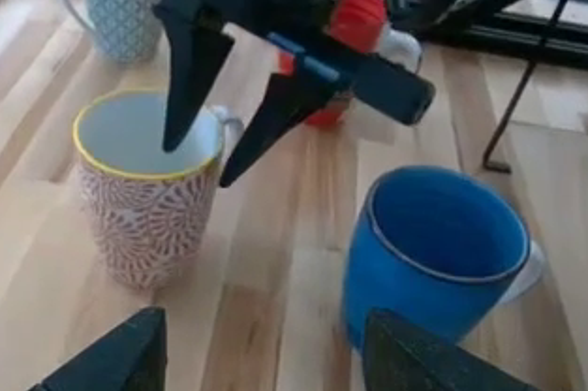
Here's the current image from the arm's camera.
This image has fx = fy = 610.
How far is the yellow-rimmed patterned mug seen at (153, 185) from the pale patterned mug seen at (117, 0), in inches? about 11.0 in
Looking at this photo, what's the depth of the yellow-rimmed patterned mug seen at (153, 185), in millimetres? about 323 mm
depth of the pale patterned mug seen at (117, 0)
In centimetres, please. about 53.3 cm
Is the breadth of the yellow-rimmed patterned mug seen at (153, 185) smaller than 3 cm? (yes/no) no
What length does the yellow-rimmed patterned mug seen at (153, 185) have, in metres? about 0.122 m
